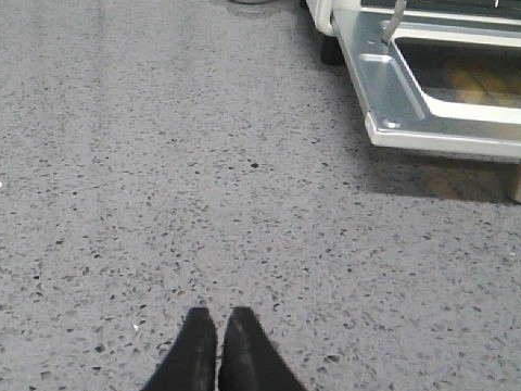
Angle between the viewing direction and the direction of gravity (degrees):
56 degrees
